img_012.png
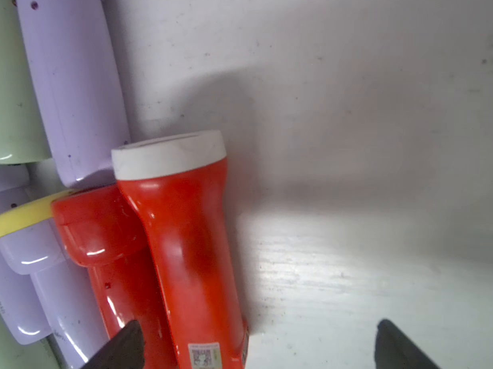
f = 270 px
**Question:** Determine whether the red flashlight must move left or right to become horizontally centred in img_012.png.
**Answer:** right

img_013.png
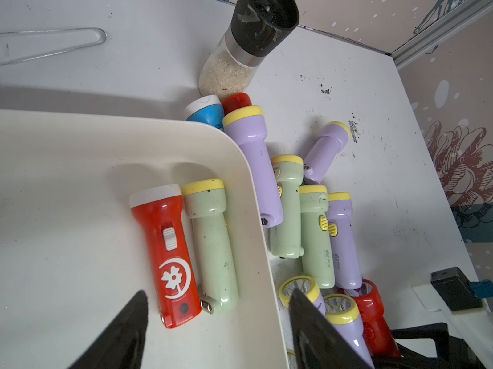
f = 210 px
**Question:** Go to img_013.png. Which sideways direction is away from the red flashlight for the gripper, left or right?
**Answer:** right

